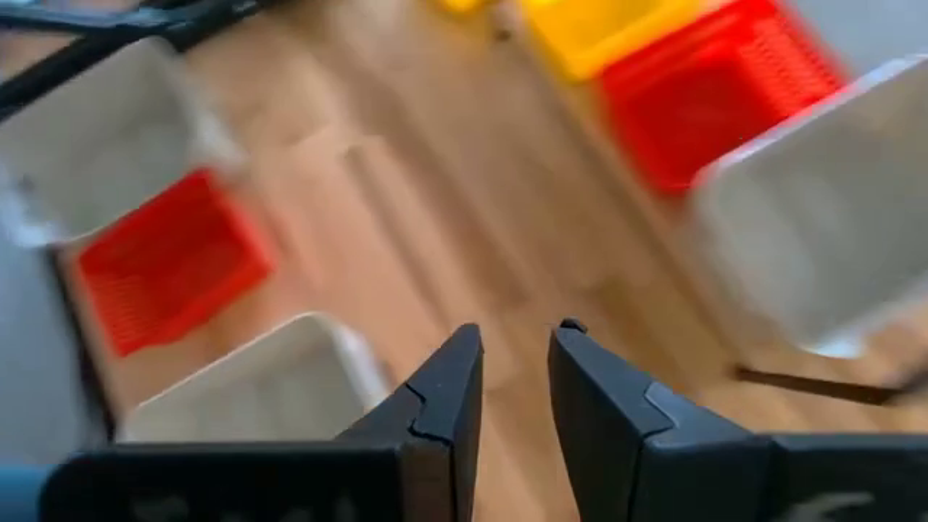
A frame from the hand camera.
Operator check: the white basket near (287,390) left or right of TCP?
left
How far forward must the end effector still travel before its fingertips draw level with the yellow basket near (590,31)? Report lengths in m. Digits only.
0.394
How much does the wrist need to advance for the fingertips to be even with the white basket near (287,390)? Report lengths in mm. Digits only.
276
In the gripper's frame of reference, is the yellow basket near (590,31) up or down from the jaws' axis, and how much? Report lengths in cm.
10.5 up
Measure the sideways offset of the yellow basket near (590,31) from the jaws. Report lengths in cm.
10.1 to the right
